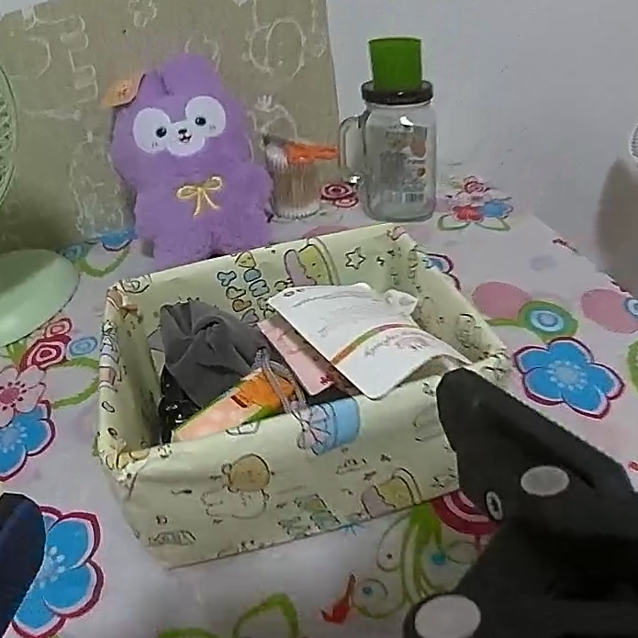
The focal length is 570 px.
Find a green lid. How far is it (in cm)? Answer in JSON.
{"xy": [397, 63], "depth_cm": 48.5}
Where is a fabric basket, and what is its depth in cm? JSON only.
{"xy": [296, 496], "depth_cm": 26.1}
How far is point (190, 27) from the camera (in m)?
0.54
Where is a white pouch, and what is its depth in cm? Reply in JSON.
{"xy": [361, 330], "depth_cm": 27.3}
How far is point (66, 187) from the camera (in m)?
0.61
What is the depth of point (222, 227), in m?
0.53
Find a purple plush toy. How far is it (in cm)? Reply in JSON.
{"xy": [191, 174], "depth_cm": 51.2}
